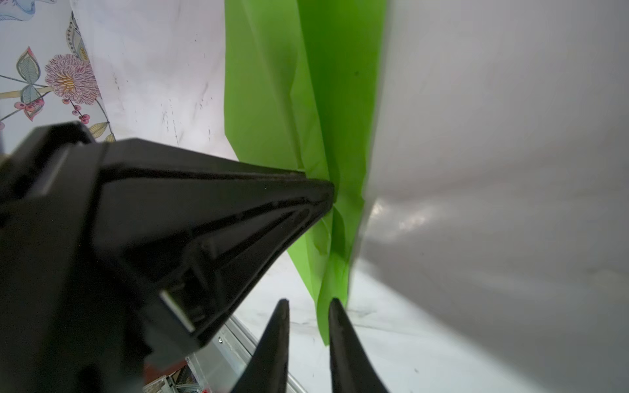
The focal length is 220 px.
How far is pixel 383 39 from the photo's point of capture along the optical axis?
0.235 ft

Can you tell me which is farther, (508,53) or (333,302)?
(333,302)

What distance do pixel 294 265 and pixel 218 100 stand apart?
0.386 feet

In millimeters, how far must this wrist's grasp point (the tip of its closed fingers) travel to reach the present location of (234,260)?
37

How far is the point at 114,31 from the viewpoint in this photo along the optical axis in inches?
10.56

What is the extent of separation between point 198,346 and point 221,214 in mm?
53

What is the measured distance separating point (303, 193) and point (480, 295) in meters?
0.070

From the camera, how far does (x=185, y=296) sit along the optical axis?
0.076 meters

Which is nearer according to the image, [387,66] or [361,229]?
[387,66]

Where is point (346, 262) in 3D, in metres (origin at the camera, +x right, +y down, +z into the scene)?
(0.020, 0.036, 0.110)

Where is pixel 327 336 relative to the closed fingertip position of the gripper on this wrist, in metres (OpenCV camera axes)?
(0.014, 0.039, 0.045)

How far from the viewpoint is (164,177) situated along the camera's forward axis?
68 millimetres

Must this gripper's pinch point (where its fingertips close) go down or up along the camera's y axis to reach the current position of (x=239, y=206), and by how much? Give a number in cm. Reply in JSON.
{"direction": "up", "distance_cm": 4.5}

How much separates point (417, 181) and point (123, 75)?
383 millimetres

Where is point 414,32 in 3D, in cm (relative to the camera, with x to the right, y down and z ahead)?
(3.2, -4.3, 6.5)

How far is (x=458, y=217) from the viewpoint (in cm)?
7.3

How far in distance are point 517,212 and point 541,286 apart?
2.2 centimetres

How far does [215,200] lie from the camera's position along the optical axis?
0.065m

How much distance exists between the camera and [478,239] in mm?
71

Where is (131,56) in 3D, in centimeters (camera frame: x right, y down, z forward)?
(-20.1, -13.9, 25.0)

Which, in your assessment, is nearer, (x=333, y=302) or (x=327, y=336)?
(x=333, y=302)

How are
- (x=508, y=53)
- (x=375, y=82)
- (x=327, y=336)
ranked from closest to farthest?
(x=508, y=53)
(x=375, y=82)
(x=327, y=336)

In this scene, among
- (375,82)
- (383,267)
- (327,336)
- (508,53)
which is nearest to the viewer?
(508,53)

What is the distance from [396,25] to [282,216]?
7.9 cm

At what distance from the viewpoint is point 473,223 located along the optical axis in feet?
0.230

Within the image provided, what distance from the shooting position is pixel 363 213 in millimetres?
98

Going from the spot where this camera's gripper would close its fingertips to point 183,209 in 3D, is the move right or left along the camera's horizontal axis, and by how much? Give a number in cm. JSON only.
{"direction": "left", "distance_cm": 3.2}
